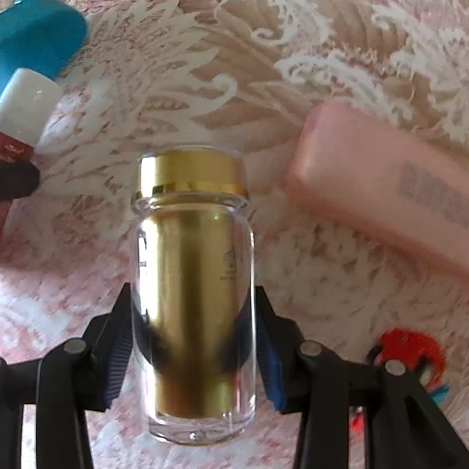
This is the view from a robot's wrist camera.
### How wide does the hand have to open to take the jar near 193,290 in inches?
1.7 inches

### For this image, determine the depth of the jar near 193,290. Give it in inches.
3.4 inches

